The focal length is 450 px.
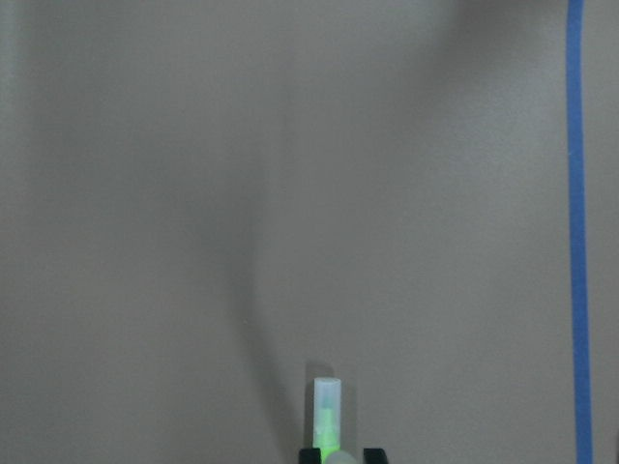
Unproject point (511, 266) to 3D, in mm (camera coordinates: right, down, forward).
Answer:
(123, 20, 273)

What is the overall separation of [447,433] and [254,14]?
282 millimetres

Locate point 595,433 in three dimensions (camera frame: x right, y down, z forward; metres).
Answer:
(0.169, 0.118, 0.264)

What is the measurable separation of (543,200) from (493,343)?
0.093 metres

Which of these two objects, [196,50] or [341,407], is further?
[196,50]

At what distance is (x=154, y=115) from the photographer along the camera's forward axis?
0.909ft

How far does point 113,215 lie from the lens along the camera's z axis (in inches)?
10.64

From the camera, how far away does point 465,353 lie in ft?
0.875

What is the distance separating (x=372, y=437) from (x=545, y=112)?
0.226 metres

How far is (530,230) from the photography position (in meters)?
0.275

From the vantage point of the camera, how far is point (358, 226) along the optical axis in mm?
273

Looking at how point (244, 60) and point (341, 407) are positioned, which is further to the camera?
point (244, 60)

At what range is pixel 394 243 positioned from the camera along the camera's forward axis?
272mm

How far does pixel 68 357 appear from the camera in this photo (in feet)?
0.856

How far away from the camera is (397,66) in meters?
0.284

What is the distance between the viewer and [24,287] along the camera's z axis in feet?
0.868

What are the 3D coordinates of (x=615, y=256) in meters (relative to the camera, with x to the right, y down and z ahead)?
(0.188, 0.014, 0.275)

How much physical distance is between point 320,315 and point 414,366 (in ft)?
0.207

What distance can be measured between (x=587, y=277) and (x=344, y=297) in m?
0.149

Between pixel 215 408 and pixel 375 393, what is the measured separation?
9.4 cm

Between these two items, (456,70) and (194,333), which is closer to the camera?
(194,333)
